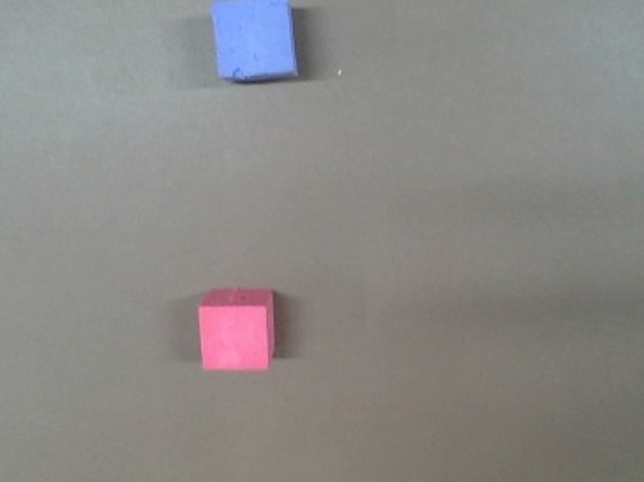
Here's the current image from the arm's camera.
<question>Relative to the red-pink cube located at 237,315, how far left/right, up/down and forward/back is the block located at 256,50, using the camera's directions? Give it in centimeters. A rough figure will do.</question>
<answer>right by 2 centimeters; up by 21 centimeters; back by 6 centimeters</answer>
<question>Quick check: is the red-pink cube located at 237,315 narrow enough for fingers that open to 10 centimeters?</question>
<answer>yes</answer>
